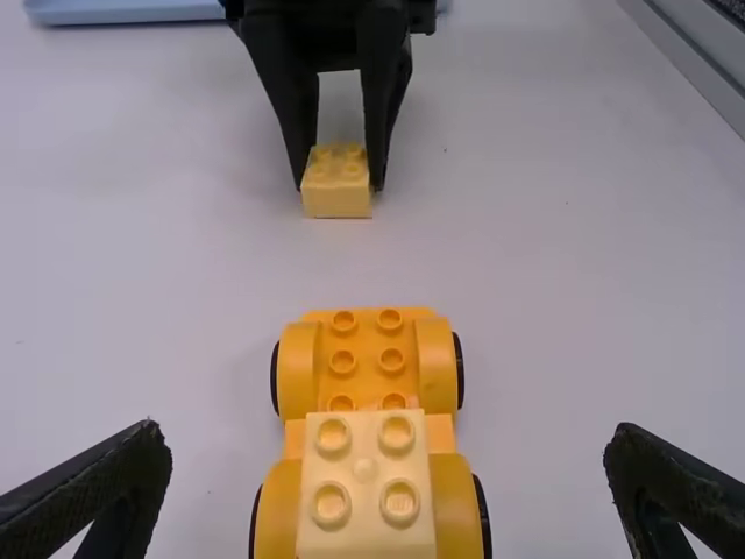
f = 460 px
The mounted block near <367, 495> is located 21 mm from the end effector's fingertips.
